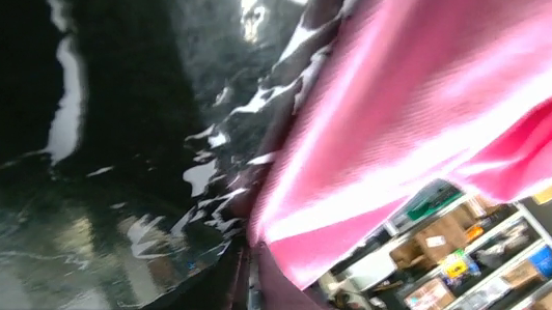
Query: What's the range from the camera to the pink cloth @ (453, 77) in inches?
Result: 3 inches
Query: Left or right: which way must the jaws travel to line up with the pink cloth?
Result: right
